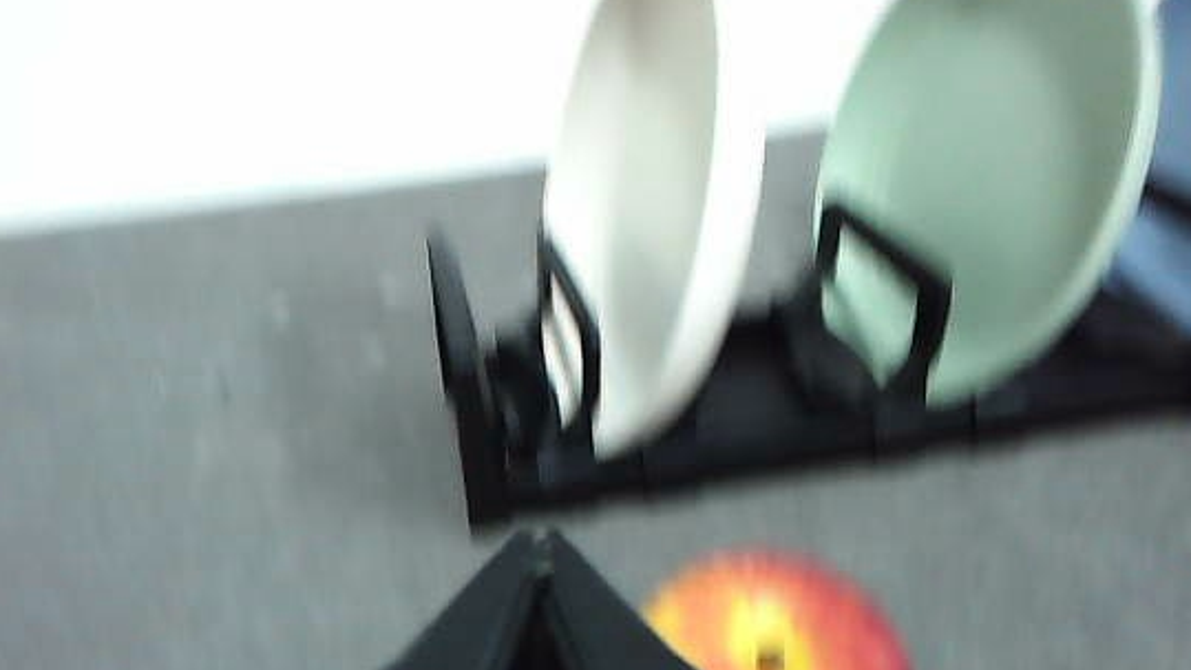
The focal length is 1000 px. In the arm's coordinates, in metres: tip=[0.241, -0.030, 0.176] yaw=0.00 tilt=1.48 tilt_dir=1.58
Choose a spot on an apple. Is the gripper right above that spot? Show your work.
Apple: at (785, 648)
Spot straight below the gripper: below the image
Error right in the image ≈ 0.057 m
Error up in the image ≈ 0.099 m
Image right, in the arm's axes = (cos(yaw), sin(yaw)) = (cos(0.00), sin(0.00)) = (1.000, 0.000)
Image up, in the arm's axes = (-sin(yaw), cos(yaw)) = (0.000, 1.000)
Move = error right × image right + error up × image up = 0.057 × (1.000, 0.000) + 0.099 × (0.000, 1.000) = (0.057, 0.099) m
Target = tip + move = (0.241, -0.030) + (0.057, 0.099) = (0.298, 0.069) m
Length of the move = √(0.057² + 0.099²) = 0.114 m
Lined up (within 0.02 m)? 0.114 ≥ 0.02, so no
